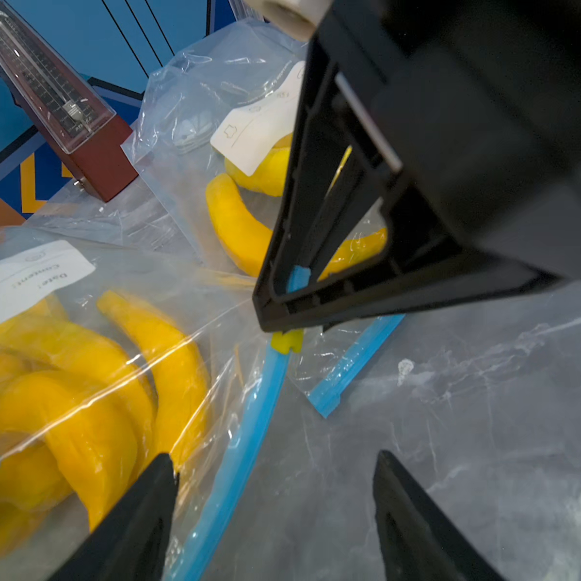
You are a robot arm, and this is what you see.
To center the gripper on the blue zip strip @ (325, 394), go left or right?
Right
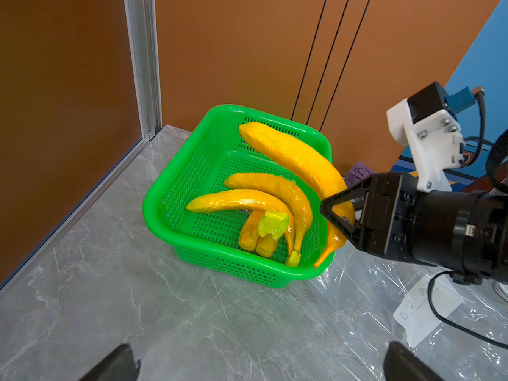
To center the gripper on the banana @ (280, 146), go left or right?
Right
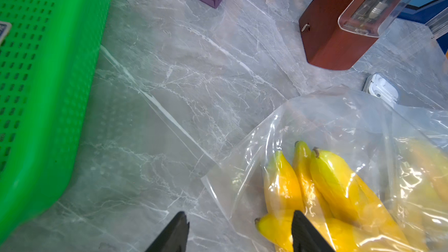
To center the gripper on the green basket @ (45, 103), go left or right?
Left
